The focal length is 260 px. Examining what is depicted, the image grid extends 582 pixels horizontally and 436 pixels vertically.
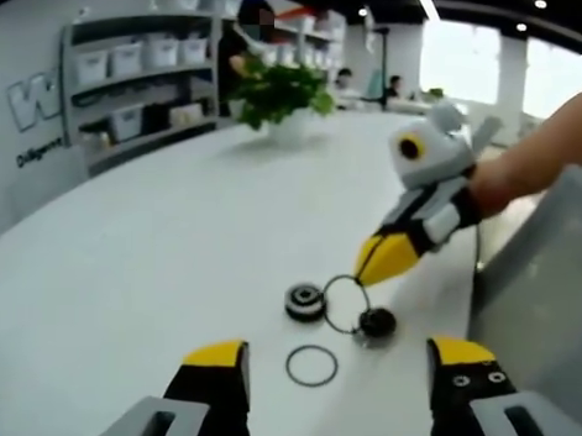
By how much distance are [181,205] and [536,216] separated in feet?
1.94

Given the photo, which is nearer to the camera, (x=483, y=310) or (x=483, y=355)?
(x=483, y=355)

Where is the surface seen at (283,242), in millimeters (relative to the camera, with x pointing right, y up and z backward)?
(-11, -35, -374)

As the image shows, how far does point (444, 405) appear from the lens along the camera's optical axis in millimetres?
57

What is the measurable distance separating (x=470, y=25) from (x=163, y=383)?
568.7cm

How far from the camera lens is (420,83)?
404.5 cm

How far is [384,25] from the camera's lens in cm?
394.0

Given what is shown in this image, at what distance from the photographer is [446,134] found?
205 mm

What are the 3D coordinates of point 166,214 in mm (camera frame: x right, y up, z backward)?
(-251, 8, -485)

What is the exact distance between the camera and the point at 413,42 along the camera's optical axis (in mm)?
3785

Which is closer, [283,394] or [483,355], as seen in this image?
[483,355]

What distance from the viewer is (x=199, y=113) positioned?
240.0 centimetres

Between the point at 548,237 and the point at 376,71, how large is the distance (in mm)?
2022

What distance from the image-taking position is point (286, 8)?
9.904 ft

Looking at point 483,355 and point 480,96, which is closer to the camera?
point 483,355

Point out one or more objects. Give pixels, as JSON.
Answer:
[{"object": "loose rubber ring", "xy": [312, 364]}]

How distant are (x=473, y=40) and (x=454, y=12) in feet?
2.20

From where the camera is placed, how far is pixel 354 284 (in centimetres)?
28.6
